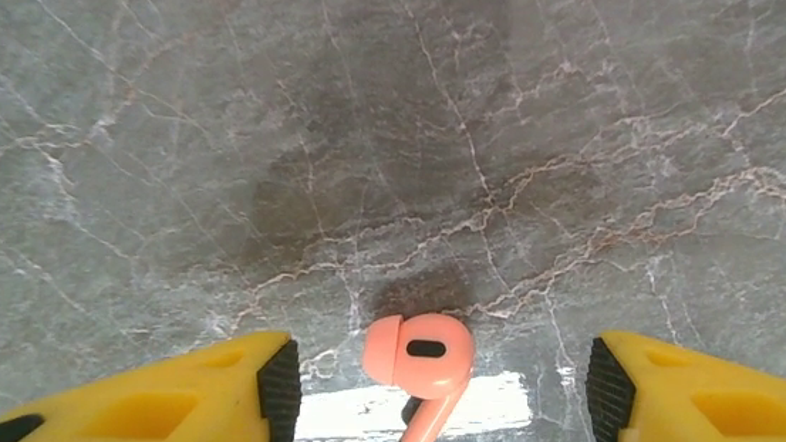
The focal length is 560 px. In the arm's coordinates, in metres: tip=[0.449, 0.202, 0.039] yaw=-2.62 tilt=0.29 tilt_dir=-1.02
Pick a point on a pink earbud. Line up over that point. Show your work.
Pink earbud: pixel (418, 358)
Spot straight below the gripper: (444, 318)
Offset right in the image ≈ -0.005 m
Offset up in the image ≈ -0.006 m
Image right, in the arm's axes = (cos(yaw), sin(yaw)) = (cos(-2.62), sin(-2.62)) = (-0.867, -0.498)
Image up, in the arm's axes = (-sin(yaw), cos(yaw)) = (0.498, -0.867)
Move = offset right · image right + offset up · image up = -0.005 · (-0.867, -0.498) + (-0.006) · (0.498, -0.867) = (0.001, 0.008) m
New position = tip + move = (0.449, 0.202) + (0.001, 0.008) = (0.450, 0.210) m
Distance to move = √(0.001² + 0.008²) = 0.008 m
Already lined up (within 0.02 m)? 0.008 < 0.02, so yes
